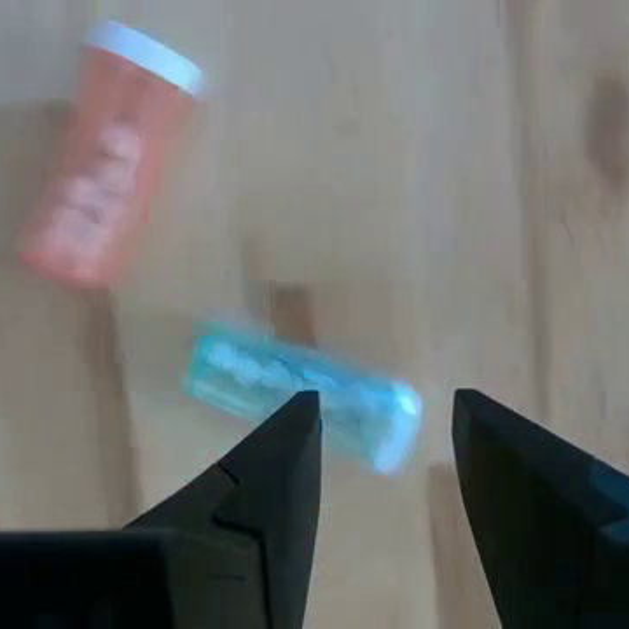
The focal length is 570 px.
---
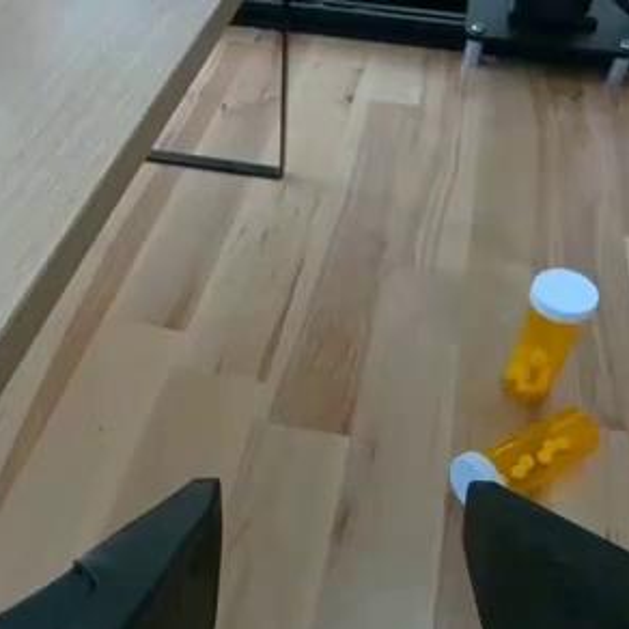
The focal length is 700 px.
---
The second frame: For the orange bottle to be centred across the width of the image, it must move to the left.
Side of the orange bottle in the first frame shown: left.
